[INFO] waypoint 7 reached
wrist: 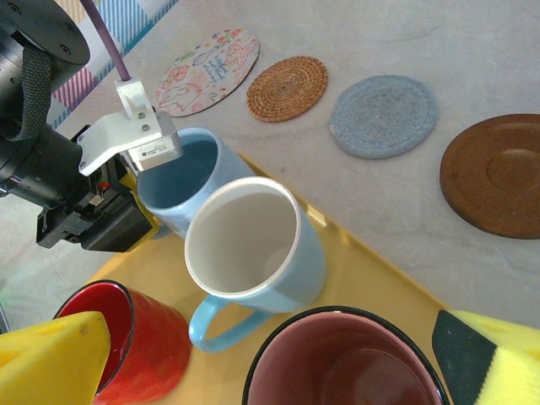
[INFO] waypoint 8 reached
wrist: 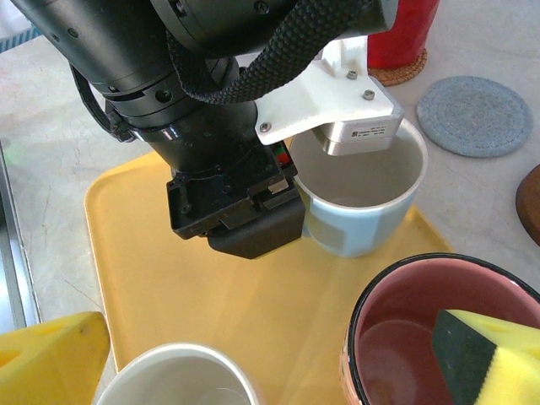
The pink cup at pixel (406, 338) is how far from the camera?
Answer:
234 mm
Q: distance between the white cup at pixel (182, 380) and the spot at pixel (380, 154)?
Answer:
193 mm
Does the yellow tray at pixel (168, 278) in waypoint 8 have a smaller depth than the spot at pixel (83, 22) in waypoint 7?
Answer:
yes
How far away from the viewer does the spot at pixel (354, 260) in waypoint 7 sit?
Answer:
279 mm
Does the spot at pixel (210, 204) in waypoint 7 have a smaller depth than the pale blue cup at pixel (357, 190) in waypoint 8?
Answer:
yes
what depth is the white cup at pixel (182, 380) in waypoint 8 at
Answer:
196 mm
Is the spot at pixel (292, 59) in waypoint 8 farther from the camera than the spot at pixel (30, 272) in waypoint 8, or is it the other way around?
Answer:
the spot at pixel (30, 272) in waypoint 8
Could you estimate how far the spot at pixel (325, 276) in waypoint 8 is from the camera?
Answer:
271 mm
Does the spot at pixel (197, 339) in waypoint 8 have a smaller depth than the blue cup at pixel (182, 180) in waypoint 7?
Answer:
yes
